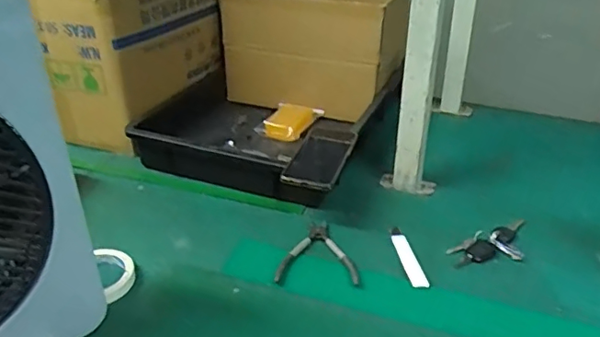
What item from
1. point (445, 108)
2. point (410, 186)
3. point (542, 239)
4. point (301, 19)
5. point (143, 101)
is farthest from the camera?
point (301, 19)

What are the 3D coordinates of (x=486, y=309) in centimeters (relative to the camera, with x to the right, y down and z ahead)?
(22.2, 16.8, 64.3)

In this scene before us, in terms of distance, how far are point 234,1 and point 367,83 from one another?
31.8 cm

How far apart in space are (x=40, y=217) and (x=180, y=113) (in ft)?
1.721

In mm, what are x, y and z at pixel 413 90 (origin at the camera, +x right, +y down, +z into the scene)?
(166, -114, 804)

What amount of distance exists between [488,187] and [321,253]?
343 mm

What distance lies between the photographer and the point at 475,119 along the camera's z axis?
1115 millimetres

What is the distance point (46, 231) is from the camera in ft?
1.710

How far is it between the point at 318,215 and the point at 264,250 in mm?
120

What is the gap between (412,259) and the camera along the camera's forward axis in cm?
73.1

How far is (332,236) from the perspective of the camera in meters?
0.776

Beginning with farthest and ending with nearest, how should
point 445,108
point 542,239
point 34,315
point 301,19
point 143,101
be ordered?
point 301,19
point 445,108
point 143,101
point 542,239
point 34,315

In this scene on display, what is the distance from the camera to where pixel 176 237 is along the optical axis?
0.764 metres

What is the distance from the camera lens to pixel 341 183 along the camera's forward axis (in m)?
0.913

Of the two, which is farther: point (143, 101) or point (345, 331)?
point (143, 101)

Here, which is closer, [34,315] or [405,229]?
[34,315]

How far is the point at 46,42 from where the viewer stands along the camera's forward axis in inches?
34.86

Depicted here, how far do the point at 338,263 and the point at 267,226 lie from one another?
0.423 feet

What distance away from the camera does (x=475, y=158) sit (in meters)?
0.981

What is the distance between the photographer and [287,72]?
44.76 inches

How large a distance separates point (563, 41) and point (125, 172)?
48.03 inches

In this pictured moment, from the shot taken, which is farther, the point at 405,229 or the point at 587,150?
the point at 587,150

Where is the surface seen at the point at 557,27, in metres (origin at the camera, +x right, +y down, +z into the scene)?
(0.734, -0.401, 1.568)
